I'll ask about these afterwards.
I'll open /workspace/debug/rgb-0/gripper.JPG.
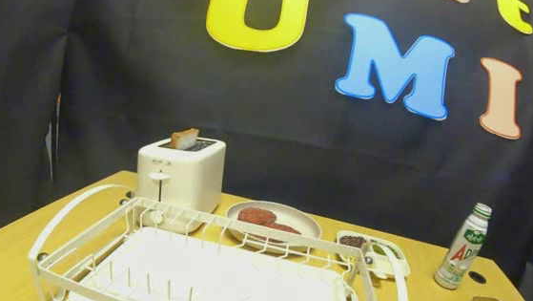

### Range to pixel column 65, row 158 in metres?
roughly 0.908 meters

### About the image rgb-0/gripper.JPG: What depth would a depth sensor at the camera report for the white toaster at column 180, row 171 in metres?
roughly 0.506 meters

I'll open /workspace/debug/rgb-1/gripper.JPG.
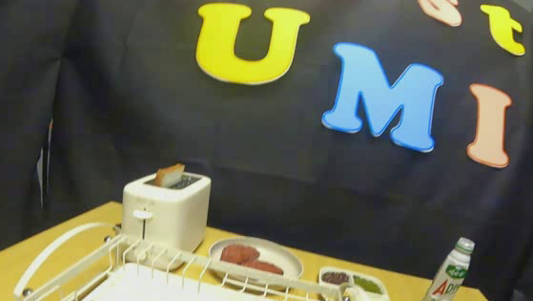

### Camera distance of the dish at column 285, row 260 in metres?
roughly 0.665 meters

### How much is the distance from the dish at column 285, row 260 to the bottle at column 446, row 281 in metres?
roughly 0.366 meters

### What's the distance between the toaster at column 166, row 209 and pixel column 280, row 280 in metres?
roughly 0.236 meters

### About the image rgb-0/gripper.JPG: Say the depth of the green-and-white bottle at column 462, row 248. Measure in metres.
roughly 0.516 meters

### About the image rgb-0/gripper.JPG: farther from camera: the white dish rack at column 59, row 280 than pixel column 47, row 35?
no

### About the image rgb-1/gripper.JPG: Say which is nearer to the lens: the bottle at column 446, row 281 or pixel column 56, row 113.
the bottle at column 446, row 281

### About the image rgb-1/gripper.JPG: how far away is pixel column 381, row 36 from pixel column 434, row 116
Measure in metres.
roughly 0.327 meters

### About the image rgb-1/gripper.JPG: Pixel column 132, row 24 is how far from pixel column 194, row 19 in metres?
roughly 0.207 meters

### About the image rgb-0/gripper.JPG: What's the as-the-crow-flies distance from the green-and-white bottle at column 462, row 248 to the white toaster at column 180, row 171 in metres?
roughly 0.569 meters

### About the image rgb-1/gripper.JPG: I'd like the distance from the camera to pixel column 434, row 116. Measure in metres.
roughly 0.897 meters

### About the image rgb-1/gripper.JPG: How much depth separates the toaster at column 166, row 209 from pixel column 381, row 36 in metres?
roughly 0.408 meters

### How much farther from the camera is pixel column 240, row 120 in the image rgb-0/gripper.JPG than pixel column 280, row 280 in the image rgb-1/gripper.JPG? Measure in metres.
0.439 meters

